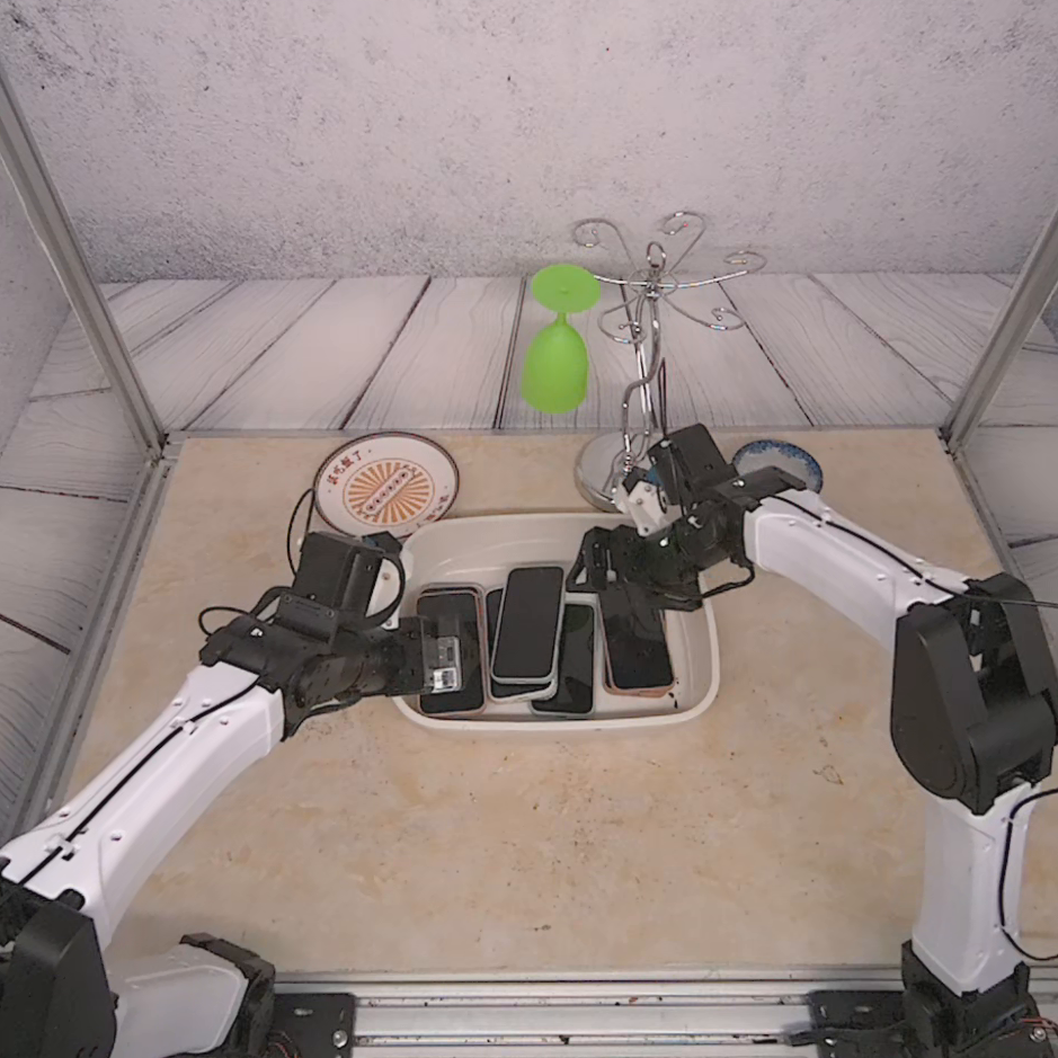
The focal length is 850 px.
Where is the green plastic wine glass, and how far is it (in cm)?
(554, 379), 99.7 cm
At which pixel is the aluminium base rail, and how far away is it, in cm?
(654, 1039), 76.1 cm
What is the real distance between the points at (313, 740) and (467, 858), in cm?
21.5
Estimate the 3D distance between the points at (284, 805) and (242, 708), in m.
0.405
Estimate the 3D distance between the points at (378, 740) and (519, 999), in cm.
29.4
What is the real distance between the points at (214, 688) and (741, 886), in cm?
56.8
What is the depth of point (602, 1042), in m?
0.760
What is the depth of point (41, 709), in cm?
98.9
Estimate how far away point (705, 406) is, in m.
1.244
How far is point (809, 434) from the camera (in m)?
1.249
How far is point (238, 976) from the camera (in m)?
0.636
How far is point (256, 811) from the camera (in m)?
0.889
